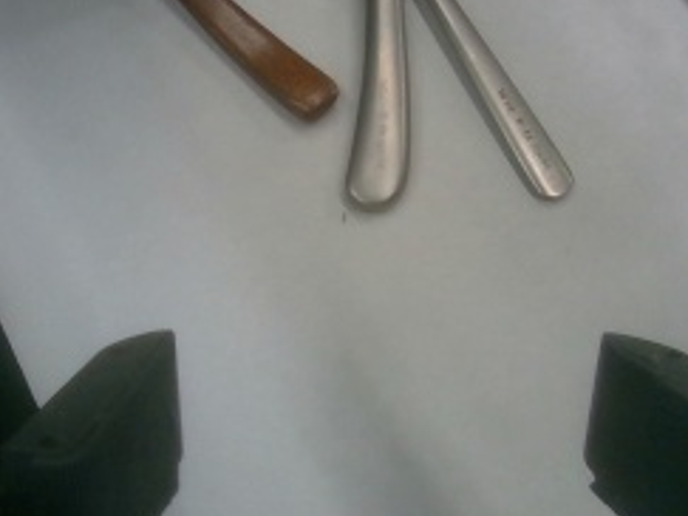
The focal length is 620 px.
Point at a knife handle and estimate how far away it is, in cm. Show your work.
Location: (375, 177)
Endpoints: (362, 95), (407, 100)
Size in the image = √((407 - 362)² + (100 - 95)²) = 45 px
Real size ≈ 1.4 cm
Distance = focal length × real size / size in the image = 620 × 1.4 / 45 = 19.3 cm
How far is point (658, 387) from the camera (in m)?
0.083
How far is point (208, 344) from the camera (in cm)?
17.5
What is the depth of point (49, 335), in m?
0.175
